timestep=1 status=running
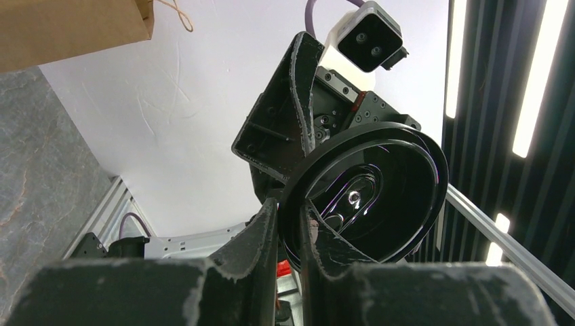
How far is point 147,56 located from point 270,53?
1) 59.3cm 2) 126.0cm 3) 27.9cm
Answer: 3
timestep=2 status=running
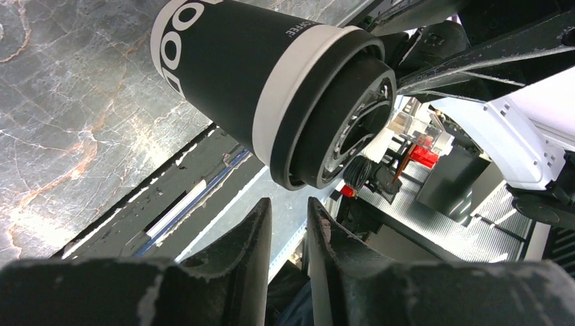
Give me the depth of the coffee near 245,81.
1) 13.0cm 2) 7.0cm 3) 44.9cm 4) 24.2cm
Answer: 1
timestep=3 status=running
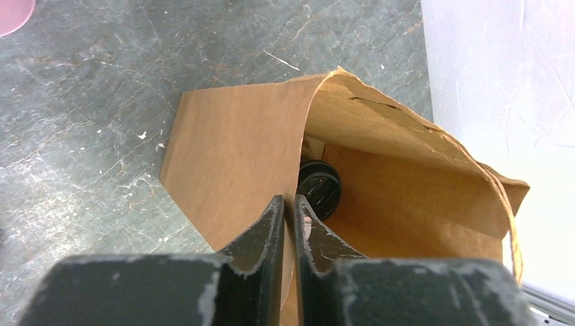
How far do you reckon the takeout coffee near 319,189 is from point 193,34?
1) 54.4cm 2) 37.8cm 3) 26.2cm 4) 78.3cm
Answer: 3
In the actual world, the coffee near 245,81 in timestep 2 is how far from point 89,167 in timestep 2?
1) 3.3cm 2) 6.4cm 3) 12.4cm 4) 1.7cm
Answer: 3
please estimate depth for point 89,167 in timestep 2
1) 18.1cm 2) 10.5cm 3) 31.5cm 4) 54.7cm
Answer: 1
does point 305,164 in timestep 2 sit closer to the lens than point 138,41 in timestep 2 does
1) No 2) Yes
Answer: 2
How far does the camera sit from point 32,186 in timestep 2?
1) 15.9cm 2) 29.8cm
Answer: 1
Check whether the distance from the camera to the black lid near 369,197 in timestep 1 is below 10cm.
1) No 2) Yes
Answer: 1
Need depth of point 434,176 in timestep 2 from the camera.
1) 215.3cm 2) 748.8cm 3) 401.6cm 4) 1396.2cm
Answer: 3
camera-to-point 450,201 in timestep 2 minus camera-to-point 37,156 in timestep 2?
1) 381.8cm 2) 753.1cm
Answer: 1
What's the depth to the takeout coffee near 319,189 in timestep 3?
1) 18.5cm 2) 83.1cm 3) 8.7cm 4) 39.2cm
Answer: 4
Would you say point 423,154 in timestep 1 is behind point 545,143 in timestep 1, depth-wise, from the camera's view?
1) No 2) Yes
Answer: 1
